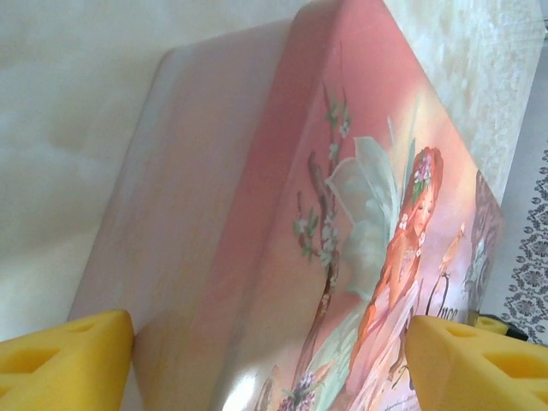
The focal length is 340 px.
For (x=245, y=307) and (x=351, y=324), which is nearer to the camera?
(x=245, y=307)

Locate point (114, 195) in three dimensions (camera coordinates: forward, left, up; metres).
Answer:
(0.125, 0.057, 0.005)

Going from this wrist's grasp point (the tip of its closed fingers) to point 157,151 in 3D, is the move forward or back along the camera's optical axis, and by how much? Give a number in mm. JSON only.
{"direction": "forward", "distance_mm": 21}

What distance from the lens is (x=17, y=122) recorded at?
0.337ft

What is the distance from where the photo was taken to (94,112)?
0.12 meters

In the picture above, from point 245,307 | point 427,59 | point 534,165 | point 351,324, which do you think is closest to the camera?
point 245,307

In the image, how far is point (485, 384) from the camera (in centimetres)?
6.2

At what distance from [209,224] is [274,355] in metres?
0.04

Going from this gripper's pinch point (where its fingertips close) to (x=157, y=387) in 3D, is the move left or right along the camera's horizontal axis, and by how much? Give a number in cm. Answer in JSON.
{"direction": "left", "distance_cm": 2.8}

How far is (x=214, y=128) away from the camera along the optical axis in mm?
99

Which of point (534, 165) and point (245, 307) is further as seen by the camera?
point (534, 165)

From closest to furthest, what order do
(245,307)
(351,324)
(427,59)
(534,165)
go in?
1. (245,307)
2. (351,324)
3. (427,59)
4. (534,165)

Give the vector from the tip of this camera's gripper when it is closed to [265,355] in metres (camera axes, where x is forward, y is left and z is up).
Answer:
(-0.017, 0.001, 0.001)

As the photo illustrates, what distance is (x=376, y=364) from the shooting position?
120 millimetres

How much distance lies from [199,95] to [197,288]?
6.2 centimetres

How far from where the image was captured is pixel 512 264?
66.7 centimetres

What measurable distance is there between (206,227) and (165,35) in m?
0.09

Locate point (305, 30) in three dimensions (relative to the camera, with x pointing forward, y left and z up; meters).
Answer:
(0.086, -0.009, 0.046)

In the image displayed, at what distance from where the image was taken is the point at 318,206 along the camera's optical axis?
0.271 feet

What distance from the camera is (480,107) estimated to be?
1.397ft

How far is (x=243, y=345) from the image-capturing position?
0.07 meters

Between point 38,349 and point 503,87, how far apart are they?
609 mm

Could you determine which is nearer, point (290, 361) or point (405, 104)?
point (290, 361)

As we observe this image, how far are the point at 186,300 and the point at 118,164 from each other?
68 mm

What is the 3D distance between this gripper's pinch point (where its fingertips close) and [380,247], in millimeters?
43

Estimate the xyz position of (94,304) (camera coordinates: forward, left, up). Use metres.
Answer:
(0.113, 0.059, -0.033)

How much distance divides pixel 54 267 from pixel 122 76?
0.07 metres
